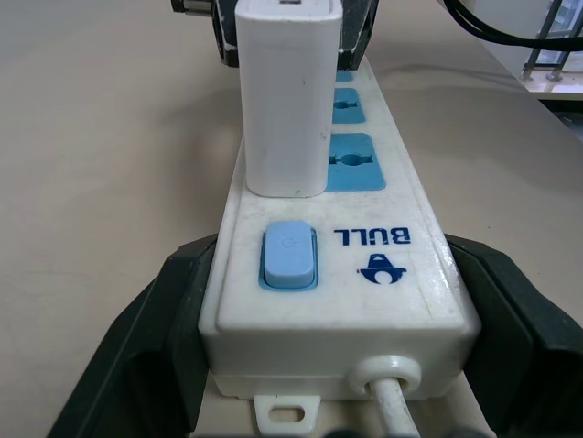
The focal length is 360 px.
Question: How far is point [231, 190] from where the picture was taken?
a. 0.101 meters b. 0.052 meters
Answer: a

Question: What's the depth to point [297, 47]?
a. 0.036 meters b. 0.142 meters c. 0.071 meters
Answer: c

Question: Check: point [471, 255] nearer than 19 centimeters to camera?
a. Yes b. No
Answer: a

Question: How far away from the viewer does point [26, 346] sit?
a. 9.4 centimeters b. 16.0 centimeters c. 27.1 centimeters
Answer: a

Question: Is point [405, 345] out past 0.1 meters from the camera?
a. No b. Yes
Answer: a

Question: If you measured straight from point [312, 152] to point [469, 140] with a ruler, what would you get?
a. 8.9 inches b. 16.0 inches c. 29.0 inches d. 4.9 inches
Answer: d

